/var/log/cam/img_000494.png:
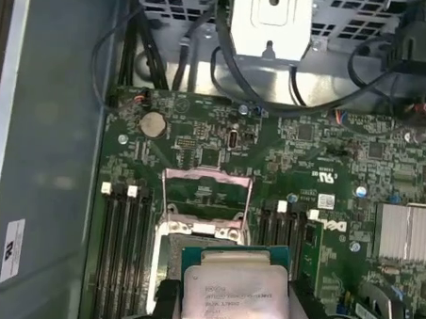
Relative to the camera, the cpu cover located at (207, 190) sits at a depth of 30.2 cm.
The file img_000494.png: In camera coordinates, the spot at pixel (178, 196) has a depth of 30.2 cm.
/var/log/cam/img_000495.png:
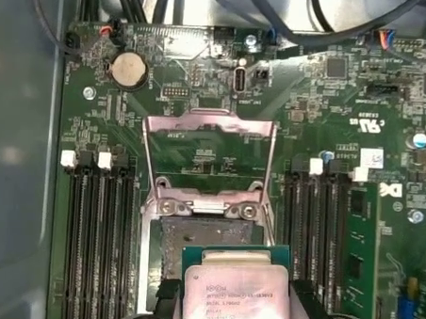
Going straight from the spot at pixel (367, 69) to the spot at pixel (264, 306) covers 15.0 cm.
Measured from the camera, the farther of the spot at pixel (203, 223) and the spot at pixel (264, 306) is the spot at pixel (203, 223).
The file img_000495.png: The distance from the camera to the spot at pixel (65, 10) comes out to 22.0 cm.
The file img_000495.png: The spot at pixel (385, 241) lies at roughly 21.6 cm from the camera.
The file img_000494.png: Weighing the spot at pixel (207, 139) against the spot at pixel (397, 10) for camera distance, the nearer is the spot at pixel (397, 10).
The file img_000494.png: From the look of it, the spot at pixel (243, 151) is 30.3 cm from the camera.
